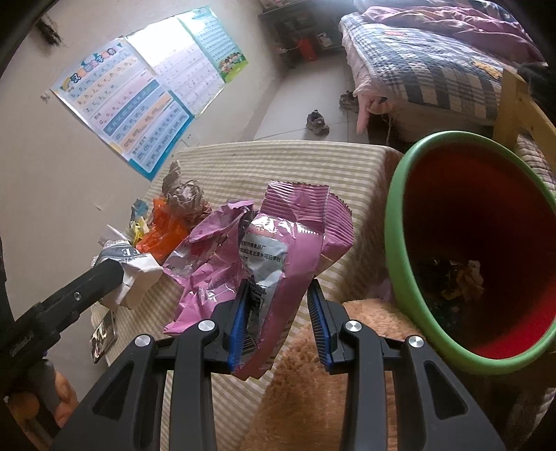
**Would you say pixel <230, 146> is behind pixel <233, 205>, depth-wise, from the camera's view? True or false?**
True.

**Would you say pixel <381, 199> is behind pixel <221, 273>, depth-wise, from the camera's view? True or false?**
True.

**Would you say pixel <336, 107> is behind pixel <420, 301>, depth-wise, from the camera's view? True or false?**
True.

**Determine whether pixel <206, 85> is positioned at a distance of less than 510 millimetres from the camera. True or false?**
False.

